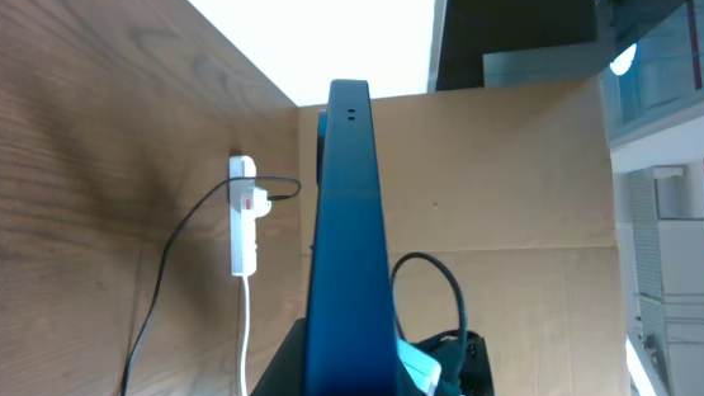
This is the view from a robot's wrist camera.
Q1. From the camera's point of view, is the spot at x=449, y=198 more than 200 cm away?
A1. No.

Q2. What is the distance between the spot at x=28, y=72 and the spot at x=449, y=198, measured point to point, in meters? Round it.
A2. ~0.87 m.

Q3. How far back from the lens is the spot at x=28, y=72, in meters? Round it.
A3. ~0.33 m.

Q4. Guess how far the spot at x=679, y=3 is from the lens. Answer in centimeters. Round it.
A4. ~269 cm.

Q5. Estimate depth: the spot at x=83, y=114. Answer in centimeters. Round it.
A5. ~39 cm.

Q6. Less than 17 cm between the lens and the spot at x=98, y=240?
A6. No.

